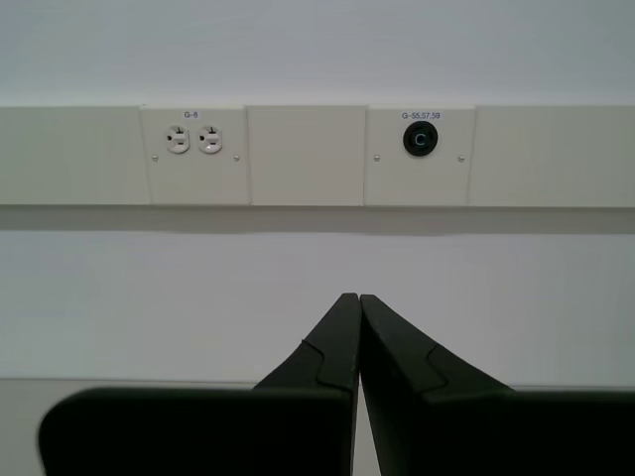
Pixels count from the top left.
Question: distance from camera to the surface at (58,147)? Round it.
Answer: It's 0.44 m away.

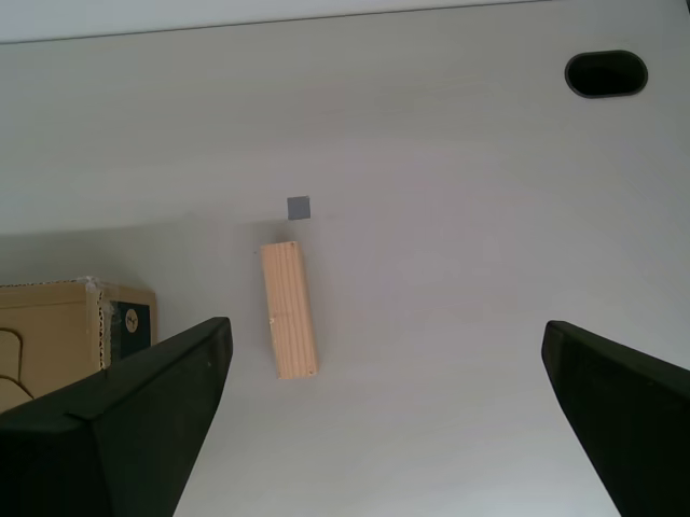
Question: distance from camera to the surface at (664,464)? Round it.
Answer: It's 0.07 m away.

